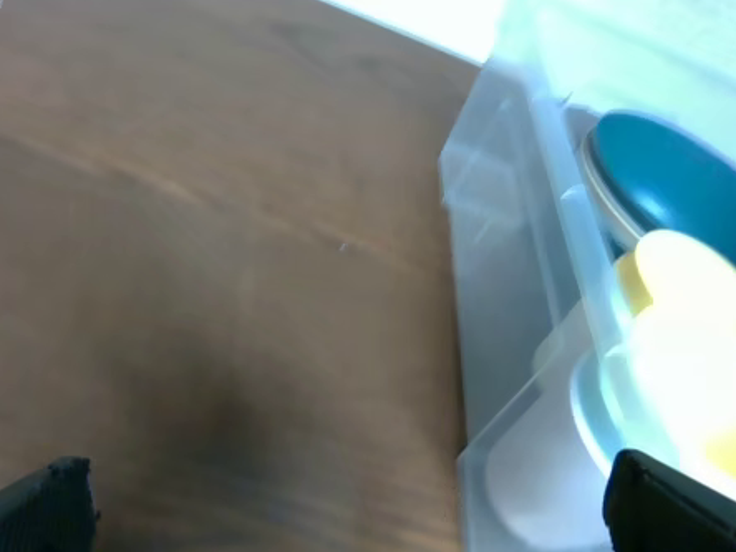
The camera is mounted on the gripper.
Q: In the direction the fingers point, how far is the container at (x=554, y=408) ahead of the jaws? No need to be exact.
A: 10 cm
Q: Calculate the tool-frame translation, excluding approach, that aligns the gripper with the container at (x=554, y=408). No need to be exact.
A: Right: 9 cm and down: 7 cm
